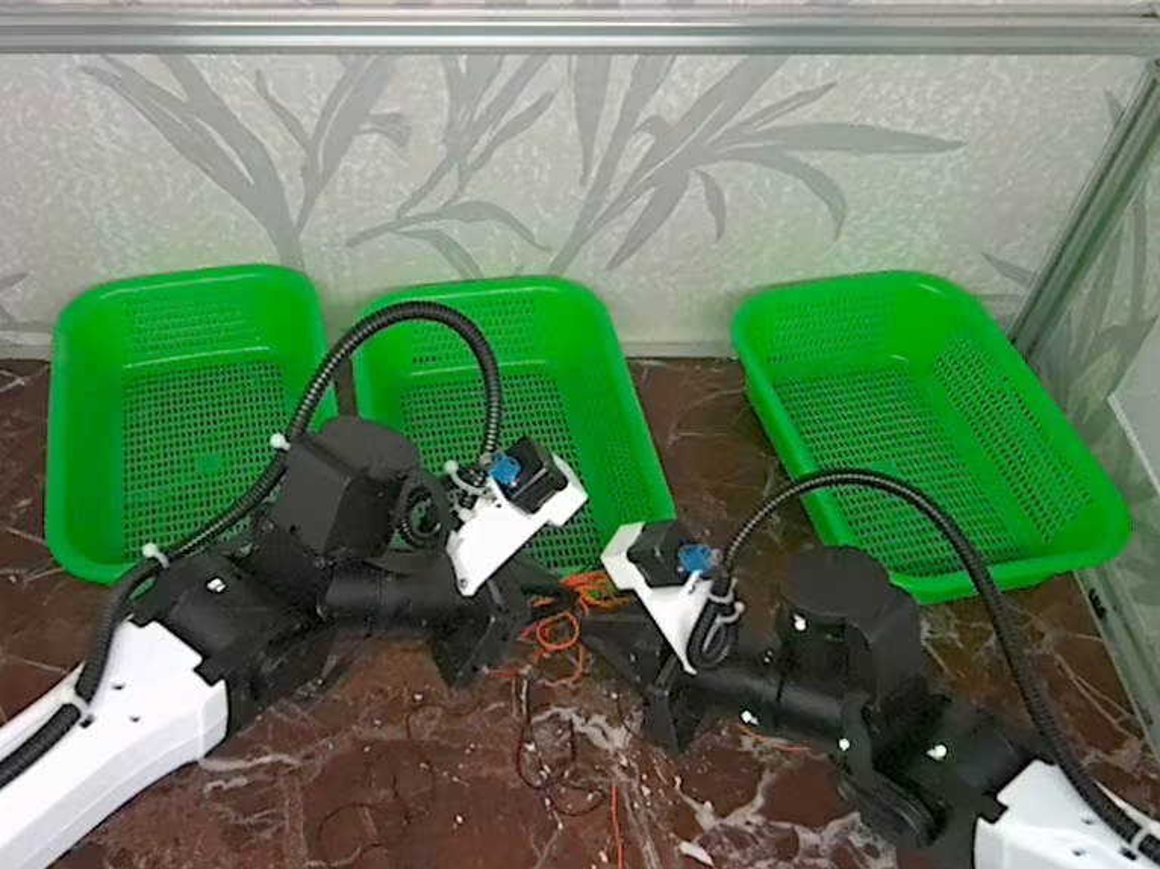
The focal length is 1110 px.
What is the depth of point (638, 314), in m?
1.236
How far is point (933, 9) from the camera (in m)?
0.980
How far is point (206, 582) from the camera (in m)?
0.563
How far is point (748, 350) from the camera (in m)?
1.112
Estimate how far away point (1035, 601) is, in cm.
103.7
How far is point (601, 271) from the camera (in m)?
1.204
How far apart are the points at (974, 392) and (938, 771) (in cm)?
68.6
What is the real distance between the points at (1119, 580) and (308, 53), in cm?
93.7
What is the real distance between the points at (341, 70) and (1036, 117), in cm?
66.1
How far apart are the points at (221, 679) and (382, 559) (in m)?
0.127
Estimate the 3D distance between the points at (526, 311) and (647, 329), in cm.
16.2
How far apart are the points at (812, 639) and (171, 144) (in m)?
0.776
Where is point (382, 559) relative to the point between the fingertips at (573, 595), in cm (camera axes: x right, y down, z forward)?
-11.8, -3.4, -10.4
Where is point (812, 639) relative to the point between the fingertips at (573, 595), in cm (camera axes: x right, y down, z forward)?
11.4, 0.8, -12.3
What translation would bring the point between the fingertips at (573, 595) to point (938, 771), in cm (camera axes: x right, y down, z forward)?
17.0, 7.1, -15.0
